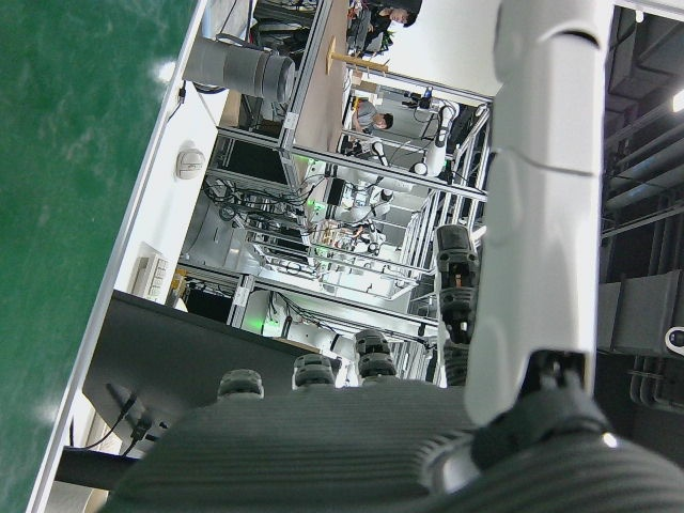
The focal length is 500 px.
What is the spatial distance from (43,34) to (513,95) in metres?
0.16

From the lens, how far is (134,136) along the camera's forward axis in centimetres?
24.1

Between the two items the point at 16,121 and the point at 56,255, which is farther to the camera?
the point at 56,255

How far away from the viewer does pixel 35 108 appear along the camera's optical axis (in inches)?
6.63

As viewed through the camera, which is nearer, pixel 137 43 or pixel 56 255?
pixel 56 255

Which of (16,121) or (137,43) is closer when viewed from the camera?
(16,121)

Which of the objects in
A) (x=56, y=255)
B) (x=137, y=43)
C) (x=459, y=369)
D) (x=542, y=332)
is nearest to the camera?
(x=542, y=332)

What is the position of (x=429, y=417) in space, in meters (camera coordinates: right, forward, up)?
(0.014, 0.082, -0.026)

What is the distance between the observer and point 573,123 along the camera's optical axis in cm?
6.7

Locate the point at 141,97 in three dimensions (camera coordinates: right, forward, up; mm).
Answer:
(-97, 239, 78)

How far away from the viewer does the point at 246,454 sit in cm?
7.7

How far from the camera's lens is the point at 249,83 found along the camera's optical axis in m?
0.79

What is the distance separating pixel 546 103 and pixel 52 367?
231mm

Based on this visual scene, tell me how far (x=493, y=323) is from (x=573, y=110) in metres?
0.03

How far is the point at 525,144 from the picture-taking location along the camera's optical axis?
0.07m

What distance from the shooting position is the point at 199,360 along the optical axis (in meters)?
0.49

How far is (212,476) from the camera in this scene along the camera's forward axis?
0.07 meters

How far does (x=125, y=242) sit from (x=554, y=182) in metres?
0.24

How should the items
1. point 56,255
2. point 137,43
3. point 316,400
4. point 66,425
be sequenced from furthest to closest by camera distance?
point 66,425 > point 137,43 > point 56,255 > point 316,400

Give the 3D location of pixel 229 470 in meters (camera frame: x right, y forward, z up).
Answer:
(-0.017, 0.075, -0.032)

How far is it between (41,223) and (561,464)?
195 mm

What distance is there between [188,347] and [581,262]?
0.46 m

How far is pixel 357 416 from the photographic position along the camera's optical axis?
8.2 cm
